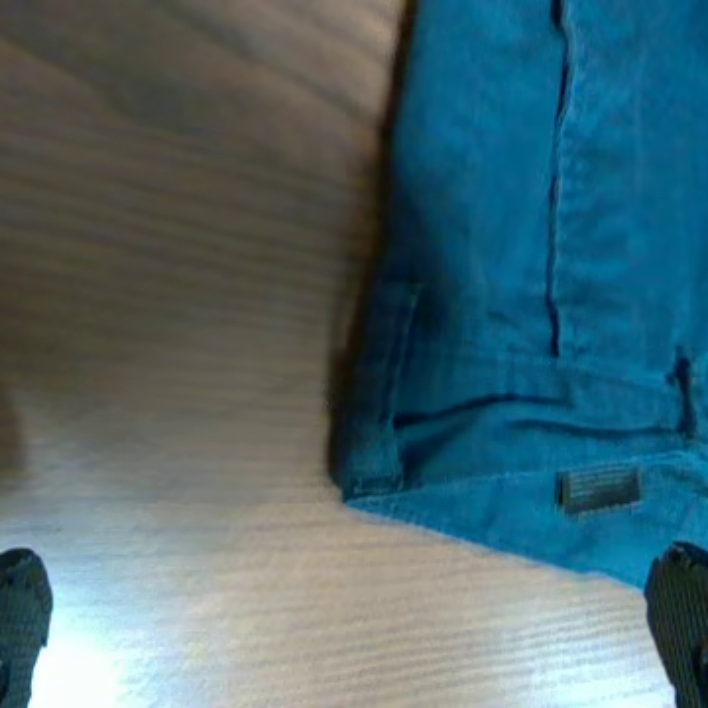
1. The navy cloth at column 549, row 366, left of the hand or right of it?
Right.
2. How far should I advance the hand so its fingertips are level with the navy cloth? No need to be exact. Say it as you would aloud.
Ninety-one millimetres.
